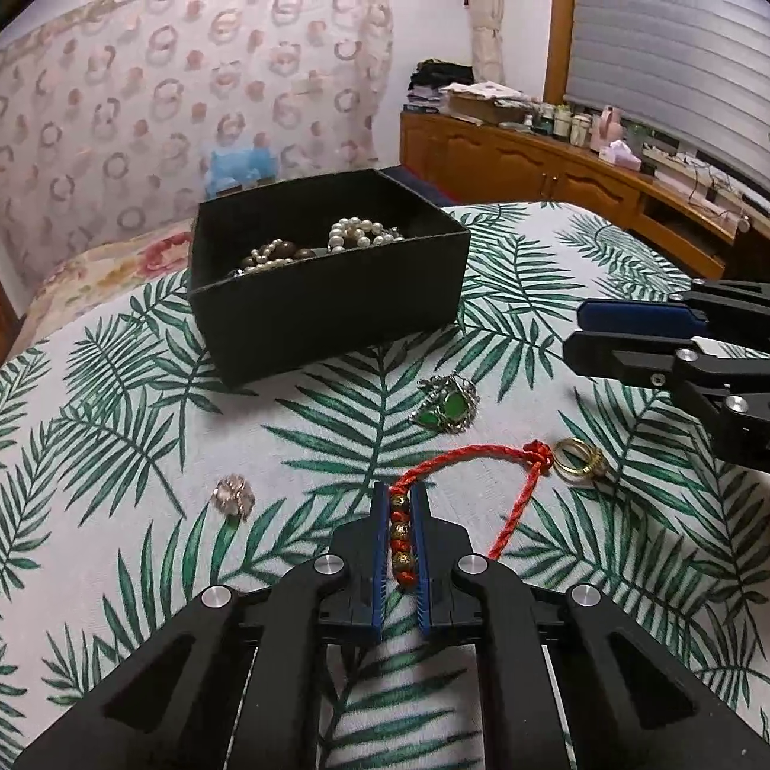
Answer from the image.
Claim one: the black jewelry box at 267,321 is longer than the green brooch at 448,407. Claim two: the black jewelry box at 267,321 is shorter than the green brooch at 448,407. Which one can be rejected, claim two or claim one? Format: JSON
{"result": "claim two"}
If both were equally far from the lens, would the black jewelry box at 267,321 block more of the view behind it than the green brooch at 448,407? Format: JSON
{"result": "yes"}
